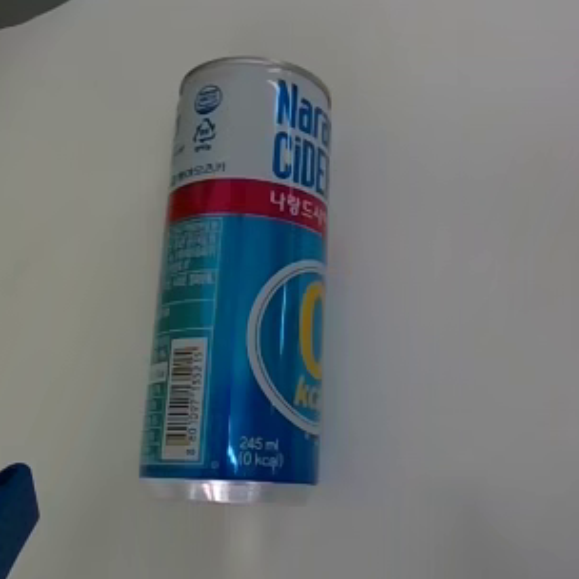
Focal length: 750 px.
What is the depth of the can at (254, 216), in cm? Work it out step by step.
Actual size ≈ 13.3 cm
Endpoints: (225, 502), (271, 61)
Apparent size = sqrt((271 - 225)^2 + (502 - 61)^2) = 443 px
Depth = focal length * actual size / apparent size = 750 * 13.3 / 443 = 22.5 cm
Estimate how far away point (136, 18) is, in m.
0.314
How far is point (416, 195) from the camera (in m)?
0.261
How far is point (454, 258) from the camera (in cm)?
25.1
